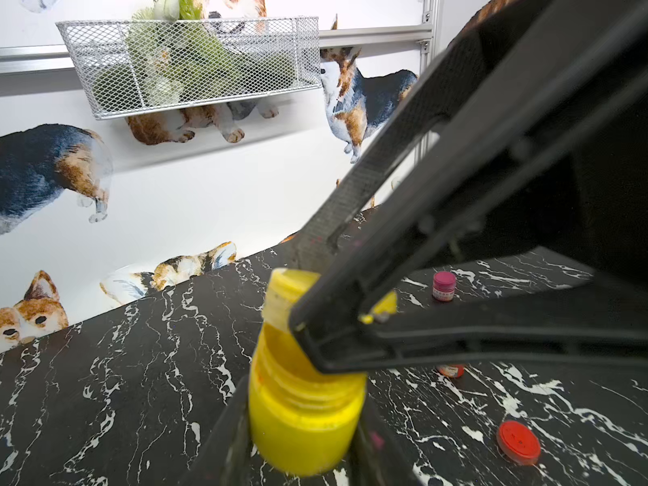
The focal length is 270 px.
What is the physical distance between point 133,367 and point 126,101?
36.8 cm

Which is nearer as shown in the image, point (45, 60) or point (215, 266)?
point (45, 60)

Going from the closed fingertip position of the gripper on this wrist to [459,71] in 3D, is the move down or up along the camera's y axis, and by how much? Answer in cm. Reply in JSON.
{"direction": "up", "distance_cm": 9.2}

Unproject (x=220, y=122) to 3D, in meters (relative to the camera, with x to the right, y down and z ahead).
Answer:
(-0.225, -0.244, 0.566)

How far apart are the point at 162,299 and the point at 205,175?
10.23 inches

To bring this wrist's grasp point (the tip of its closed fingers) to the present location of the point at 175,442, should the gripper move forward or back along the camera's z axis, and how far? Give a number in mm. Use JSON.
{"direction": "forward", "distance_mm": 207}

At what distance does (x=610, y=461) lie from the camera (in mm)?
281

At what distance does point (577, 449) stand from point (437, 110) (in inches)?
14.71

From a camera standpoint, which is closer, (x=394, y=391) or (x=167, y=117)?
(x=394, y=391)

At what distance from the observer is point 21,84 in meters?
0.38

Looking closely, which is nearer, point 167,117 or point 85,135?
point 85,135

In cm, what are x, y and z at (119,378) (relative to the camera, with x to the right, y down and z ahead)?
(-29.9, 18.4, 37.7)

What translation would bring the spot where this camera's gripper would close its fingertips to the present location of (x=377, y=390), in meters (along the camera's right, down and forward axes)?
(0.073, 0.122, 0.250)

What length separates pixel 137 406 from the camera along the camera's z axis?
0.34m

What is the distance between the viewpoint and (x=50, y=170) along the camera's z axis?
0.43m

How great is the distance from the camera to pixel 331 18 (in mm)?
626

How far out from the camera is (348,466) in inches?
3.15

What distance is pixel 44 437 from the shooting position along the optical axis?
1.022 feet

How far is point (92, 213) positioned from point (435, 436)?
2.088ft

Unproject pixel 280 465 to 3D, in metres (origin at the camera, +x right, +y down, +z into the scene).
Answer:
(-0.012, 0.054, 0.072)

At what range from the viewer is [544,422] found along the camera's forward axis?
1.019 ft

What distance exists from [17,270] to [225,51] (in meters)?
0.51

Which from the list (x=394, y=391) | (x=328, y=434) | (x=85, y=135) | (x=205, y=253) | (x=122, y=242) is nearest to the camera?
(x=328, y=434)

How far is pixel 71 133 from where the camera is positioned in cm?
43.3

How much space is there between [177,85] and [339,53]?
0.43 metres

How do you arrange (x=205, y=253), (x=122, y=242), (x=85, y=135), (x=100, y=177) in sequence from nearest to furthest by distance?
(x=85, y=135) < (x=100, y=177) < (x=122, y=242) < (x=205, y=253)

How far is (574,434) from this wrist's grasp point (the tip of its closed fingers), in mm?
355
